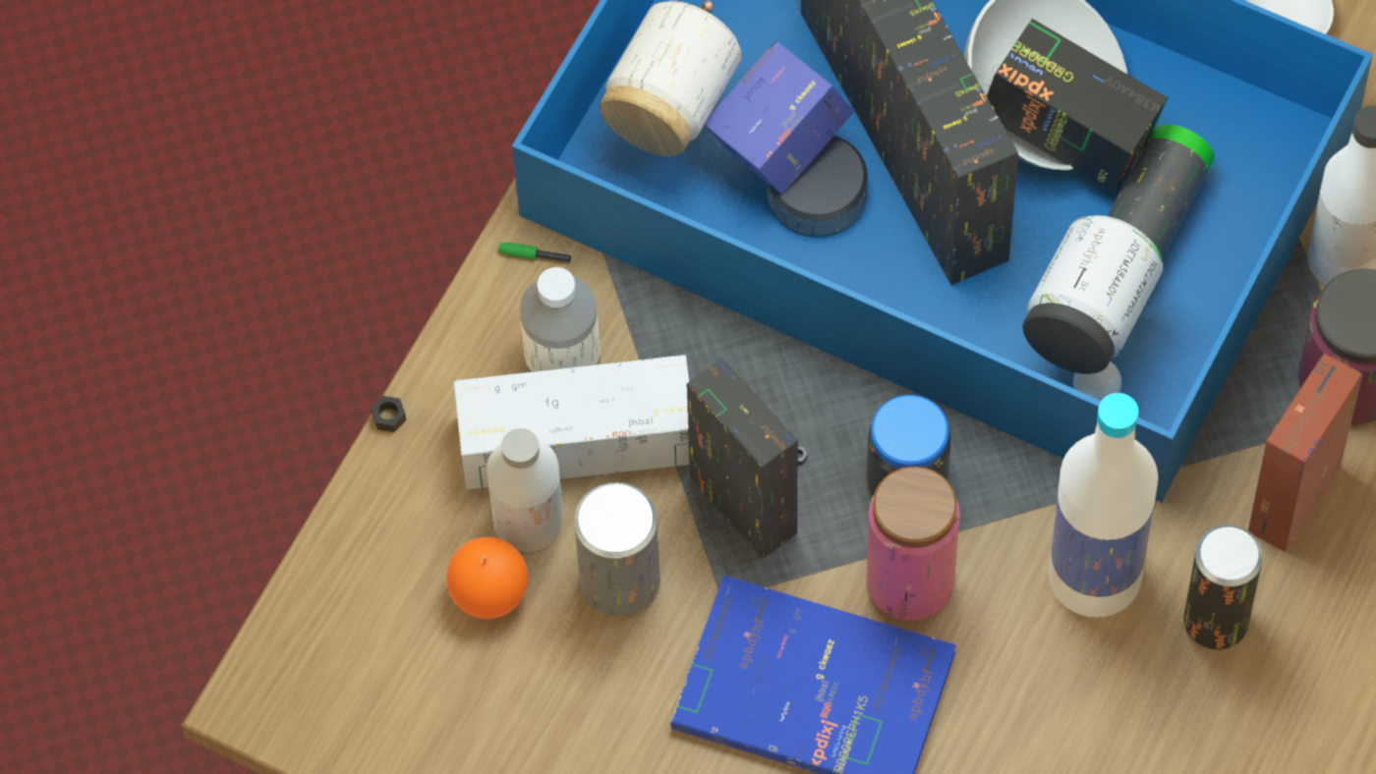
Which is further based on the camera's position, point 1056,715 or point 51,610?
point 51,610

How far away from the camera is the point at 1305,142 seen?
13.374ft

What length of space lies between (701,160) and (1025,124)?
0.282 metres

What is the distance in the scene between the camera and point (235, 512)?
4.727m

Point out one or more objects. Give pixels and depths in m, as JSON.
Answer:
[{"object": "box", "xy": [1304, 452], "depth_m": 3.760}, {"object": "jar", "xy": [669, 78], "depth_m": 3.945}]

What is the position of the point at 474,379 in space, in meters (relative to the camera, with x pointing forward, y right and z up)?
(3.916, -0.175, 0.006)

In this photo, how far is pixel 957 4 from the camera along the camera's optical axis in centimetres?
414.4

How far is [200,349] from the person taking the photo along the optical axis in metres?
4.810

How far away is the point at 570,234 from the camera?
13.264 feet

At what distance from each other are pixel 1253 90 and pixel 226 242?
122.8cm

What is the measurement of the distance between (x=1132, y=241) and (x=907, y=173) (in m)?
0.221

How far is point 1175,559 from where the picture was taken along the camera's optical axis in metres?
3.906

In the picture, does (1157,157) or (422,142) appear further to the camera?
(422,142)

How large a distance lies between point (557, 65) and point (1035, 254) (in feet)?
3.406

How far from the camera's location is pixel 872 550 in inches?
149.96

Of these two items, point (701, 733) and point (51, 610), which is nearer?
point (701, 733)

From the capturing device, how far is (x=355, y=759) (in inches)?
151.17

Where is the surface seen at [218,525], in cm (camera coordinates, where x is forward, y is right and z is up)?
(472.2, -46.4, -13.6)
